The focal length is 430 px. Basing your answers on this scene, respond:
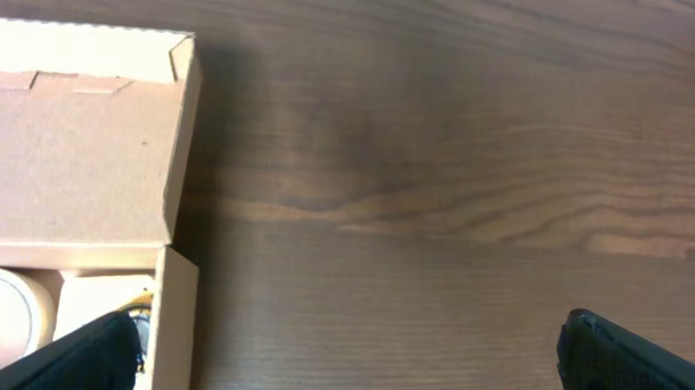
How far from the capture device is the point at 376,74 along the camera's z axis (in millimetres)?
407

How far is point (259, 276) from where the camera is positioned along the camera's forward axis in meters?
0.340

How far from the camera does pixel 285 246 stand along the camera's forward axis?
350 mm

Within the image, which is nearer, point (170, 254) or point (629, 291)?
point (170, 254)

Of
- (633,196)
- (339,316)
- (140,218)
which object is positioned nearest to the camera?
(140,218)

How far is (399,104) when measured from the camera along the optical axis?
40.1 centimetres

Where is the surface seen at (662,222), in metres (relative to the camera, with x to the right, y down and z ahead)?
(0.295, 0.026, 0.403)

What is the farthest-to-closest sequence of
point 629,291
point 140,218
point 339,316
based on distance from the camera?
1. point 629,291
2. point 339,316
3. point 140,218

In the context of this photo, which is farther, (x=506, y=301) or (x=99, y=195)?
(x=506, y=301)

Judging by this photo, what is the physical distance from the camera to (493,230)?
37.8 centimetres

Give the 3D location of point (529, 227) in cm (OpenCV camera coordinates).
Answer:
(16.1, 2.9, 38.3)

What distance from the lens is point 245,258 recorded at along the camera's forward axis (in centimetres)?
34.3

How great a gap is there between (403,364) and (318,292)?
0.086 metres

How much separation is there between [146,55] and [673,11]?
554 millimetres

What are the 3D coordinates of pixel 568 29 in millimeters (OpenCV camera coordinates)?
(235, -177, 455)

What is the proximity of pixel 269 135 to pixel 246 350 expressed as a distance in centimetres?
17.6

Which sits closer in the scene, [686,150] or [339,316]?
[339,316]

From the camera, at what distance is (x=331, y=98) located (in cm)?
39.3

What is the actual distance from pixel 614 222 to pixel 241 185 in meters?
0.338

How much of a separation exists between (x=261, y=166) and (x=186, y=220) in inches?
2.93

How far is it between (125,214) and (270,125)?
159 millimetres

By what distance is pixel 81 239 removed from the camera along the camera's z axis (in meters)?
0.241

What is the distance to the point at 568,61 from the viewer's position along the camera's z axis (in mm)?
442
